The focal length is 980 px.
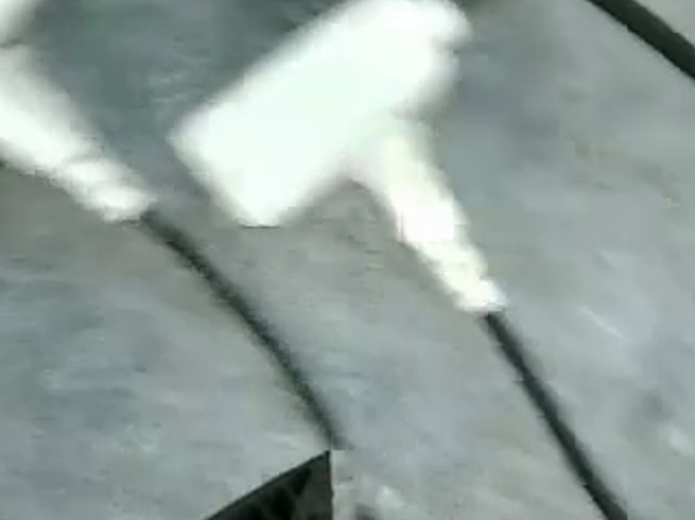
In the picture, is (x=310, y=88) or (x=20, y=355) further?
(x=20, y=355)

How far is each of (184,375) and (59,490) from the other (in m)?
0.037

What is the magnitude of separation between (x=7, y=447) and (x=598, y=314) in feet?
0.423

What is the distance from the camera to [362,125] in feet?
0.594

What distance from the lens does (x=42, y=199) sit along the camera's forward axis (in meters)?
0.215

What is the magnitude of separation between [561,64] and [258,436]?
0.325 ft

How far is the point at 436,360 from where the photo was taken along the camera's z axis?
7.97 inches

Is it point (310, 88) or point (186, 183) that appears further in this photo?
point (186, 183)

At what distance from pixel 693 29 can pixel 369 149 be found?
7.2 cm

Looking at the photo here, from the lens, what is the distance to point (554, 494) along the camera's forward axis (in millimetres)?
197

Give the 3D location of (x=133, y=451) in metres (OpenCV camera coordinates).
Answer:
(-0.046, 0.041, 0.210)

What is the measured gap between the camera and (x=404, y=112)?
0.184m

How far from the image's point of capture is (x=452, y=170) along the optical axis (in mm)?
204

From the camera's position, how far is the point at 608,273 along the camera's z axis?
7.83 inches

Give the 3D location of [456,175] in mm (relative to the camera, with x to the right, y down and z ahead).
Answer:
(22, -17, 204)

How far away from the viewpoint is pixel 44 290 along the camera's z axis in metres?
0.214

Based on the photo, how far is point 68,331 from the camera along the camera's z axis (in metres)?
0.213

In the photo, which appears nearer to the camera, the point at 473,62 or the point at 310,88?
the point at 310,88

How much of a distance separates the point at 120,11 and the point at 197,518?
108 millimetres

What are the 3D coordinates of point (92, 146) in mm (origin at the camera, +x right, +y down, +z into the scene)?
(-52, -23, 207)

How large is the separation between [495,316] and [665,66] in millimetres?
60
